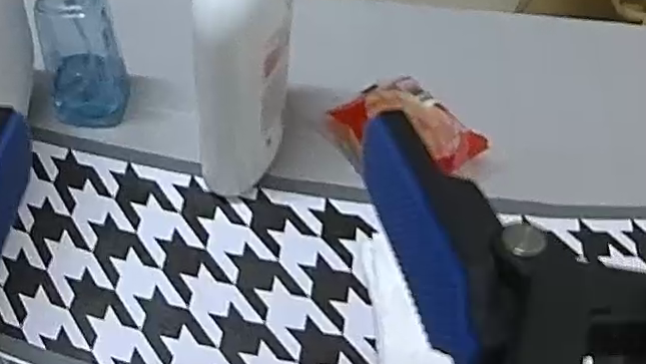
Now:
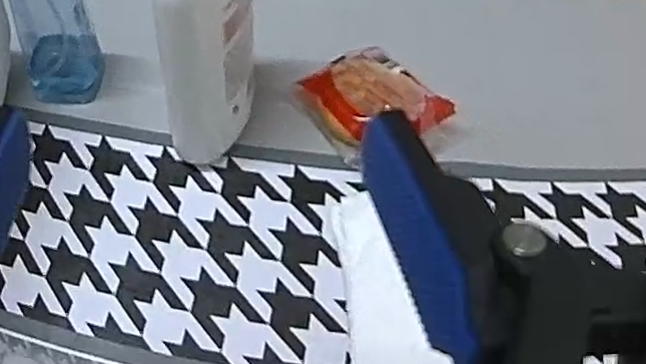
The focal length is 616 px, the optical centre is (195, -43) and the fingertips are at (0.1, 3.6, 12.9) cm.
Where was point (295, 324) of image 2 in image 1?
[324, 362]
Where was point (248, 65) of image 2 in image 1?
[282, 96]
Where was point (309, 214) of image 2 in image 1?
[340, 249]
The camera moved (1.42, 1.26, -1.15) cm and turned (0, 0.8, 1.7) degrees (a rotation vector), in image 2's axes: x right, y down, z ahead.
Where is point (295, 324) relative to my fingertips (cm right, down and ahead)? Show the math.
Same point in image 1: (324, 362)
Lens distortion: too large to triangulate
Depth ≈ 23.4 cm
Right of the camera ≈ 4.4 cm
Down from the camera ≈ 16.1 cm
From the fingertips = (right, down, depth) - fingertips = (4.4, 16.1, 23.4) - (0.1, 3.6, 12.9) = (4.3, 12.5, 10.5) cm
Is that point where the fingertips would close? no
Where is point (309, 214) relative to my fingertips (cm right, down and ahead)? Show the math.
Same point in image 1: (340, 249)
Lens distortion: too large to triangulate
Depth ≈ 28.2 cm
Right of the camera ≈ 5.7 cm
Down from the camera ≈ 12.7 cm
From the fingertips = (right, down, depth) - fingertips = (5.7, 12.7, 28.2) - (0.1, 3.6, 12.9) = (5.6, 9.1, 15.3) cm
Is that point where the fingertips would close? no
